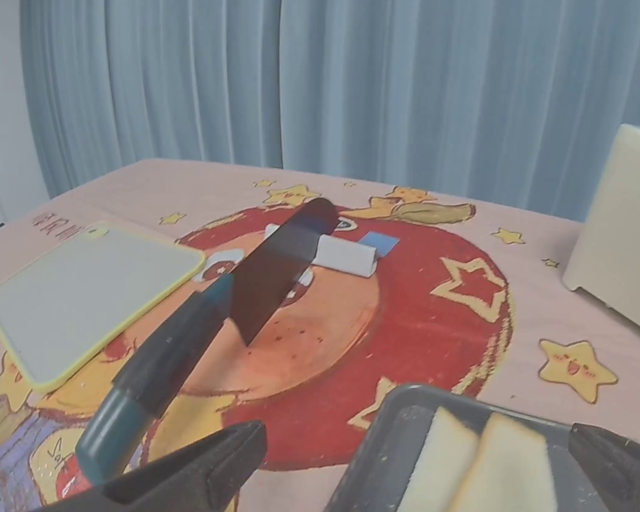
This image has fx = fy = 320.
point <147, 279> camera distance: 30.9 cm
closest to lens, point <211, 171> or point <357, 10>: point <211, 171>
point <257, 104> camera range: 111.1 cm
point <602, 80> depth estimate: 55.0 cm
